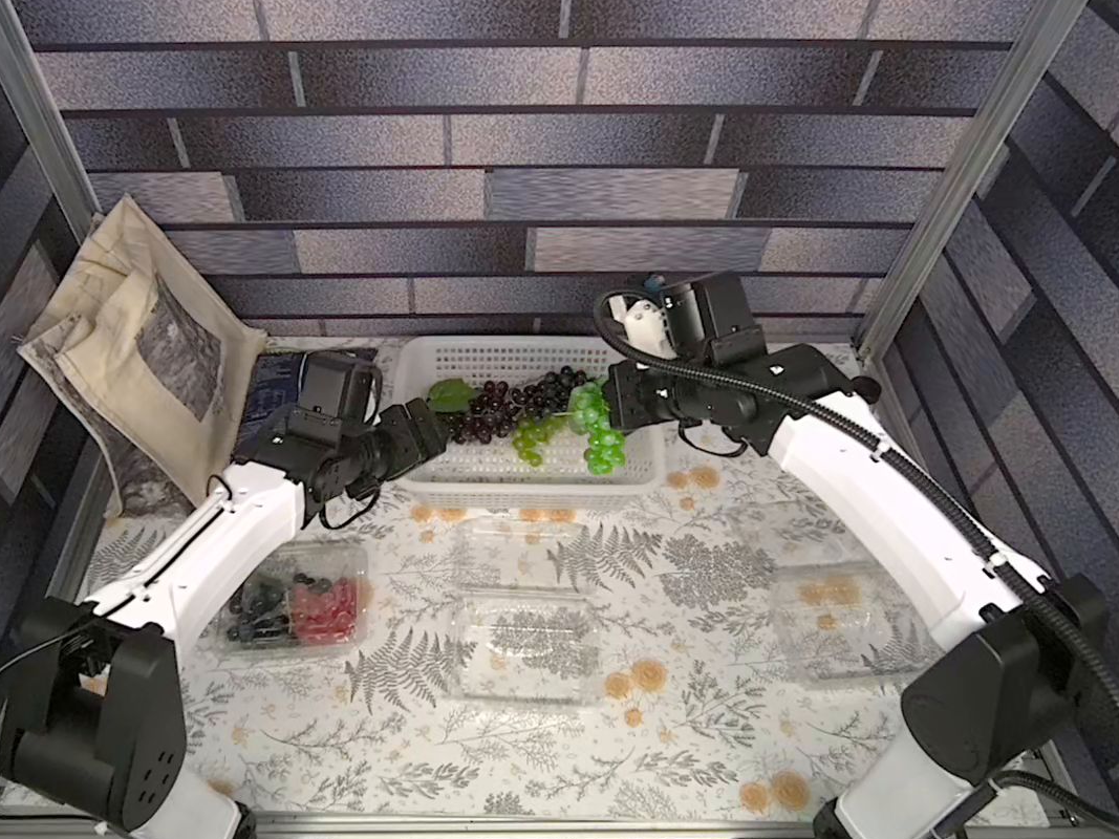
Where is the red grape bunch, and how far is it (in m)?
(327, 616), 0.867 m
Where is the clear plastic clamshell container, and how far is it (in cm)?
(302, 596), 88.8 cm
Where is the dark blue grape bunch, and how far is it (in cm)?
(260, 607), 87.9 cm
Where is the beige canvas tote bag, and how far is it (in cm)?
(145, 361), 94.6 cm
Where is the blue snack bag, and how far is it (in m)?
(275, 382), 1.120 m
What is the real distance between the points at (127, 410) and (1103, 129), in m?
1.142
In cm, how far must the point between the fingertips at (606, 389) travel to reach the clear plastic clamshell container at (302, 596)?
42.4
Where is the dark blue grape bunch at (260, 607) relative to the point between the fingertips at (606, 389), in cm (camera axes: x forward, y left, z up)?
4.2, 39.3, -25.1
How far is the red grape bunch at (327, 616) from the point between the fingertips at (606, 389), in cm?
40.6
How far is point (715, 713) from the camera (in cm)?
86.4
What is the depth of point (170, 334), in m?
0.980
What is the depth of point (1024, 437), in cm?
93.1
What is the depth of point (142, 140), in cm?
99.9
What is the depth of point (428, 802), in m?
0.807
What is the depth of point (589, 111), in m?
0.992
